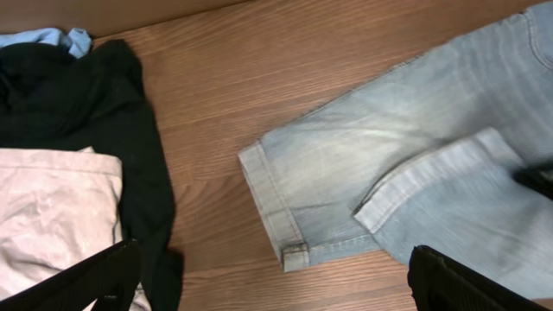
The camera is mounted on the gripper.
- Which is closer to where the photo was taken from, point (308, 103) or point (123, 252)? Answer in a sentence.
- Between point (308, 103) and point (123, 252), the one closer to the camera is point (123, 252).
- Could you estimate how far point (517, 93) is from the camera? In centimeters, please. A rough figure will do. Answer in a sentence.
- Point (517, 93) is at a depth of 40 cm.
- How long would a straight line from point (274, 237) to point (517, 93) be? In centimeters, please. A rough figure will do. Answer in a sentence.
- The distance from point (274, 237) to point (517, 93) is 40 cm.
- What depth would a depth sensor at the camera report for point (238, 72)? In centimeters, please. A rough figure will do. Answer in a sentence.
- The distance from the camera to point (238, 72) is 42 cm.
